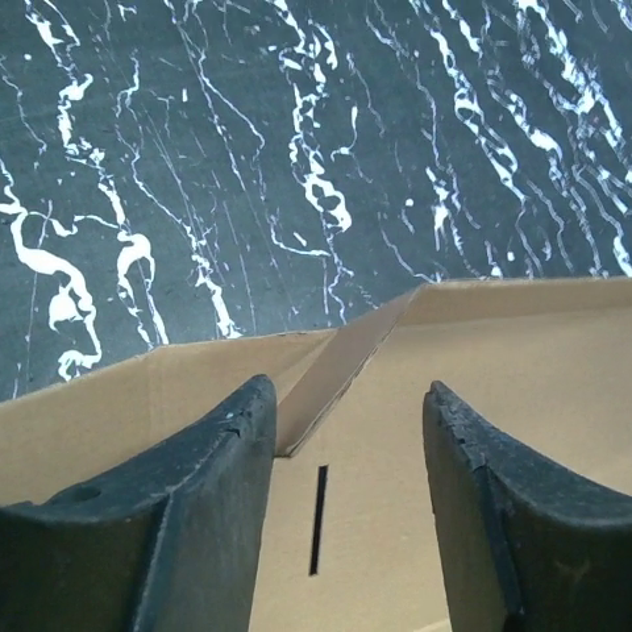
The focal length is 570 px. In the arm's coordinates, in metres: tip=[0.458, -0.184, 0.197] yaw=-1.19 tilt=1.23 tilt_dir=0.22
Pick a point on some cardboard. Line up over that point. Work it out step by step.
Cardboard: at (589, 361)
Going straight down, the gripper lands at: (209, 449)
Error right in the image ≈ 0.157 m
Error up in the image ≈ 0.040 m
Image right, in the arm's axes = (cos(yaw), sin(yaw)) = (cos(-1.19), sin(-1.19)) = (0.372, -0.928)
Image up, in the arm's axes = (-sin(yaw), cos(yaw)) = (0.928, 0.372)
Move = error right × image right + error up × image up = 0.157 × (0.372, -0.928) + 0.040 × (0.928, 0.372) = (0.096, -0.131) m
Target = tip + move = (0.458, -0.184) + (0.096, -0.131) = (0.554, -0.315) m
Distance to move = √(0.096² + (-0.131)²) = 0.162 m
Lined up before the move (within 0.02 m)? 0.162 ≥ 0.02, so no
